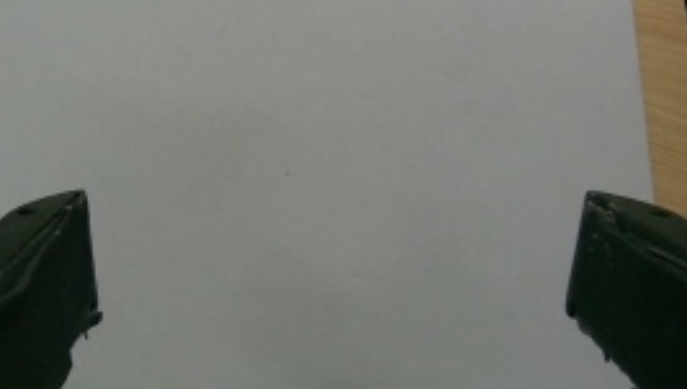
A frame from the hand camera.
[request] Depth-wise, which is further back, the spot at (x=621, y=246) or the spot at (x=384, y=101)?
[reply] spot at (x=384, y=101)
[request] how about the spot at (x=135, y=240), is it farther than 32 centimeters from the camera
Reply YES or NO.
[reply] NO
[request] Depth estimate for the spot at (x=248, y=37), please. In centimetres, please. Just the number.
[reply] 20.4
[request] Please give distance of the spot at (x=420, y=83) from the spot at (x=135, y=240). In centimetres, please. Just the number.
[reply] 11.6
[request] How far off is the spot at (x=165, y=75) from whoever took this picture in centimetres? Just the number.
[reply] 18.6
